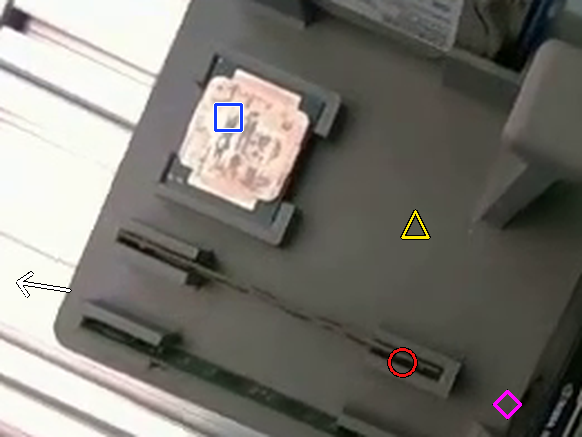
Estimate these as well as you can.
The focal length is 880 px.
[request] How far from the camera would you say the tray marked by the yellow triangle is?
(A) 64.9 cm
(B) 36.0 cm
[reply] B
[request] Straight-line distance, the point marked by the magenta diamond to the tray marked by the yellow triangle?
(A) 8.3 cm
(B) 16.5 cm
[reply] A
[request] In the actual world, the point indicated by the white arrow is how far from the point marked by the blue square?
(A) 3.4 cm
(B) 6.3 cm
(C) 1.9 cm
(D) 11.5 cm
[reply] D
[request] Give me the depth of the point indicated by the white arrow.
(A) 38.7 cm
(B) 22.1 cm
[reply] A
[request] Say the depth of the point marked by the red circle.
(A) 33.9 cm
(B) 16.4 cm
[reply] A
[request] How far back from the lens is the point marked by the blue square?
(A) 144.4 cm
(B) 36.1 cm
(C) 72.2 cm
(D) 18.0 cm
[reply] B
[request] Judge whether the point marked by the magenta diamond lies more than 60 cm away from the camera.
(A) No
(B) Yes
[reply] A
